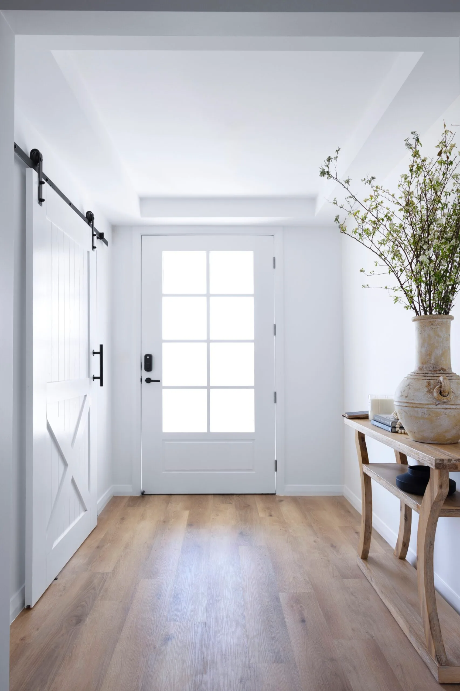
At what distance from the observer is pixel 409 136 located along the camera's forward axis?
2502 millimetres

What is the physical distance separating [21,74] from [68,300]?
3.98 feet

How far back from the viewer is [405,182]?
198cm

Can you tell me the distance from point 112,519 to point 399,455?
2037mm

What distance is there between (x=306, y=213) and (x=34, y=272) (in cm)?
234

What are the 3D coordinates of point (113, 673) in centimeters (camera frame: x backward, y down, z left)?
(-174, 119, 42)

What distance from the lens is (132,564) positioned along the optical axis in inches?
105

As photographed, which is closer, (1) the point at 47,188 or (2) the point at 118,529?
(1) the point at 47,188

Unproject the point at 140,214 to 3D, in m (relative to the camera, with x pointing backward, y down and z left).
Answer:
(-3.88, -1.06, 0.72)

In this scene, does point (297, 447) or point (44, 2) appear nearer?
point (44, 2)

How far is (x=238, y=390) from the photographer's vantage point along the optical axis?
4094mm

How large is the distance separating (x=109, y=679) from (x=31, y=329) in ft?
4.83

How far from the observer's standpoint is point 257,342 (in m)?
4.11

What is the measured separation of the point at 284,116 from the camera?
259cm

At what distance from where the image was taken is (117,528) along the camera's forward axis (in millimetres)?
3217

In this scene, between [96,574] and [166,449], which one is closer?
[96,574]

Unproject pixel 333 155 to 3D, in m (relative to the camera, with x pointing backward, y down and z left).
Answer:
(-3.12, -1.24, -0.67)

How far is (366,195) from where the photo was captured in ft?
10.9

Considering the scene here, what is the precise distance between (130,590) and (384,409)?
1564 mm

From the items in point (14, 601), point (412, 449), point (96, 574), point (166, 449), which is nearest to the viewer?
point (412, 449)

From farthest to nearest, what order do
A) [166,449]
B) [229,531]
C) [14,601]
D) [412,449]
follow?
1. [166,449]
2. [229,531]
3. [14,601]
4. [412,449]

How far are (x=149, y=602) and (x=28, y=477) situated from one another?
82cm

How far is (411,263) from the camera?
80.0 inches
